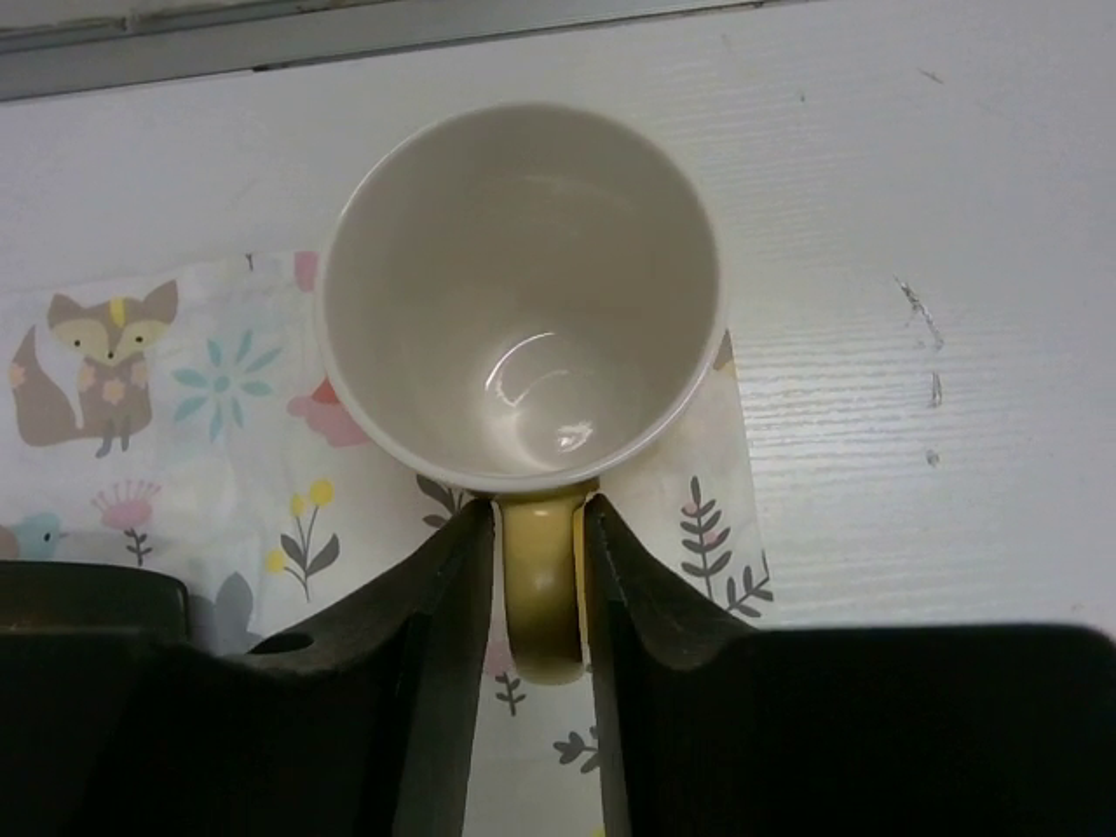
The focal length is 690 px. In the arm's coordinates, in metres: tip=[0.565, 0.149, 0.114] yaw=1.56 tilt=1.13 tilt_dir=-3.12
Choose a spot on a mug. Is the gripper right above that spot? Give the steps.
Mug: pixel (523, 297)
Where the gripper would land: (537, 512)
Gap right in the picture ≈ -0.007 m
Gap up in the picture ≈ 0.061 m
Picture right, in the arm's axes = (cos(yaw), sin(yaw)) = (cos(1.56), sin(1.56)) = (0.011, 1.000)
Picture up, in the arm's axes = (-sin(yaw), cos(yaw)) = (-1.000, 0.011)
Move = gap right * picture right + gap up * picture up = -0.007 * (0.011, 1.000) + 0.061 * (-1.000, 0.011) = (-0.061, -0.006) m
New position = tip + move = (0.565, 0.149) + (-0.061, -0.006) = (0.504, 0.143) m
Distance to move = sqrt((-0.061)^2 + (-0.006)^2) = 0.061 m
Lined up (within 0.02 m)? 0.061 >= 0.02, so no
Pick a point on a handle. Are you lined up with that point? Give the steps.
Handle: pixel (541, 611)
Where the gripper would land: (537, 512)
Gap right in the picture ≈ 0.002 m
Gap up in the picture ≈ -0.020 m
Picture right, in the arm's axes = (cos(yaw), sin(yaw)) = (cos(1.56), sin(1.56)) = (0.011, 1.000)
Picture up, in the arm's axes = (-sin(yaw), cos(yaw)) = (-1.000, 0.011)
Move = gap right * picture right + gap up * picture up = 0.002 * (0.011, 1.000) + (-0.020) * (-1.000, 0.011) = (0.020, 0.002) m
New position = tip + move = (0.565, 0.149) + (0.020, 0.002) = (0.585, 0.151) m
Distance to move = sqrt(0.020^2 + 0.002^2) = 0.02010 m
Lined up (within 0.02 m)? 0.02010 >= 0.02, so no
